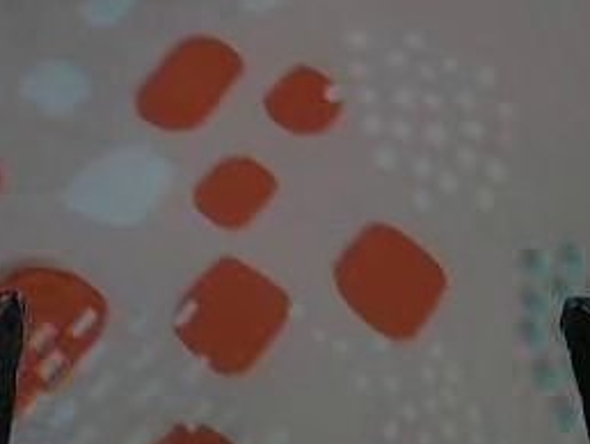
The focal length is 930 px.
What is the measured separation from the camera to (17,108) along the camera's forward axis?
27.5cm

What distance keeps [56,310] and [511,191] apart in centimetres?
14.2

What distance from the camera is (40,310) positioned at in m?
0.245

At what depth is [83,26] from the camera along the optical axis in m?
0.293

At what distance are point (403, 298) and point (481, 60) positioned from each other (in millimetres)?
92

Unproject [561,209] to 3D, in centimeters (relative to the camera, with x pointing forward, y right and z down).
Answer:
(29.7, 8.2, -0.4)

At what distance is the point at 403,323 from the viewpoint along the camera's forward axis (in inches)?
10.41

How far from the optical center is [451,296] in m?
0.272

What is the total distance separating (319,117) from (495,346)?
0.085 m

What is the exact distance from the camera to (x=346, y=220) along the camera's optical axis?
272 millimetres

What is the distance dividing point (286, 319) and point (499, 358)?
0.207 feet

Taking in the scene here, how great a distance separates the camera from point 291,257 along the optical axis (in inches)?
10.36

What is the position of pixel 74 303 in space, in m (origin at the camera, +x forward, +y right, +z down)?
(0.247, -0.059, 0.022)

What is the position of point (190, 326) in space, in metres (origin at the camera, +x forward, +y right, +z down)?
(0.251, -0.028, 0.028)

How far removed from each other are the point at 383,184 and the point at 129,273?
8.1 cm

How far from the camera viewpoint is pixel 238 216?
0.264 meters

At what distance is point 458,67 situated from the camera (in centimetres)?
30.8
